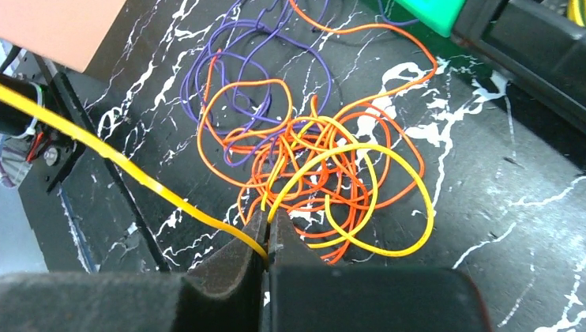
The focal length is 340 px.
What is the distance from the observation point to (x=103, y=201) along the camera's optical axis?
12.15 inches

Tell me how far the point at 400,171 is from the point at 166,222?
17.9 cm

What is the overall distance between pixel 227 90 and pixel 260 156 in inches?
2.62

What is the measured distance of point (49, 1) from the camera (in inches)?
12.00

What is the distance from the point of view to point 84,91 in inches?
13.95

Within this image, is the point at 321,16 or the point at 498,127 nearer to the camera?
the point at 498,127

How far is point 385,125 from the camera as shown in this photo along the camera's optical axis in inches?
7.77

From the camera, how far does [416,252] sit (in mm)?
176

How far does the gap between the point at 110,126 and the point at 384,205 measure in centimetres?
26.7

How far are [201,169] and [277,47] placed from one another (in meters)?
0.10

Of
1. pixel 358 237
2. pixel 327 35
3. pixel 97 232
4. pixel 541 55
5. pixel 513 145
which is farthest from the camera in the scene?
pixel 97 232

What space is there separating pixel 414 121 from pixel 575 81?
0.238 feet

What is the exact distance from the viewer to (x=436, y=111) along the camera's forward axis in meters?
0.19

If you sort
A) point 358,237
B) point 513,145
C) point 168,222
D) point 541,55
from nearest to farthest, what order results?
point 541,55 < point 513,145 < point 358,237 < point 168,222

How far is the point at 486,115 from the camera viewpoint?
175 mm

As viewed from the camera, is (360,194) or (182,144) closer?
(360,194)

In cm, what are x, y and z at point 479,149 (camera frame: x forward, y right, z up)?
(17.3, 9.4, 0.8)

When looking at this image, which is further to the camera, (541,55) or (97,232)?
(97,232)

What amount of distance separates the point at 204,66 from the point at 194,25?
4.4 centimetres

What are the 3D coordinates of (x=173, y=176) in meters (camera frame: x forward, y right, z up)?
(0.269, -0.095, -0.009)

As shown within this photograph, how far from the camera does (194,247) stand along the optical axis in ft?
0.81

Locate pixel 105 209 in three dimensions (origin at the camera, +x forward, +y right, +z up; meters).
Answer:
(0.305, -0.170, -0.040)

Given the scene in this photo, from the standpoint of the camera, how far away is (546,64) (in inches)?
5.30
